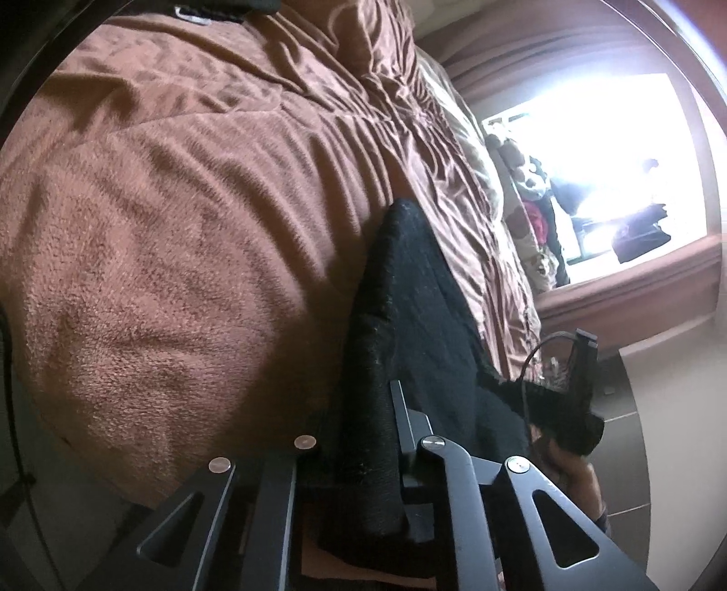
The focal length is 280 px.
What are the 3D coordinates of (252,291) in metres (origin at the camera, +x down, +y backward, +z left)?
(-0.010, -0.121, 0.052)

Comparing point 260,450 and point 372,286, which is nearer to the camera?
point 260,450

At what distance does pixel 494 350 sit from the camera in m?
0.489

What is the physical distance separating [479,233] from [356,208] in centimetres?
48.4

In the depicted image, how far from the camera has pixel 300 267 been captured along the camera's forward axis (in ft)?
0.505

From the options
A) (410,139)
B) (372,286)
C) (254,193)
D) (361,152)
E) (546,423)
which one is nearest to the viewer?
(254,193)

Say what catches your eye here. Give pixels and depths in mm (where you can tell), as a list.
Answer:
- black pants (409, 318)
- fuzzy brown blanket (159, 250): 86 mm
- bright window (590, 159)

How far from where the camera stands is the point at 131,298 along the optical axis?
72 millimetres

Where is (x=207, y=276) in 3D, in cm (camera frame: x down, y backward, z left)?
(-1.6, -10.3, 6.6)

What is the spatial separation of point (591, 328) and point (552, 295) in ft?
1.350

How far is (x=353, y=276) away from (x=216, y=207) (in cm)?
10.7

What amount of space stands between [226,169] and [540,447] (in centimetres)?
32.3

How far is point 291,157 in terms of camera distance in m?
0.174

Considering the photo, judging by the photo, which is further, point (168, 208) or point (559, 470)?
point (559, 470)

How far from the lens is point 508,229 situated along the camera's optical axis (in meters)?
1.501

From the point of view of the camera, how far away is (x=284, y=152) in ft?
0.555

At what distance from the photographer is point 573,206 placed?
1.599 metres

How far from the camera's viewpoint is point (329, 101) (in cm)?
24.5
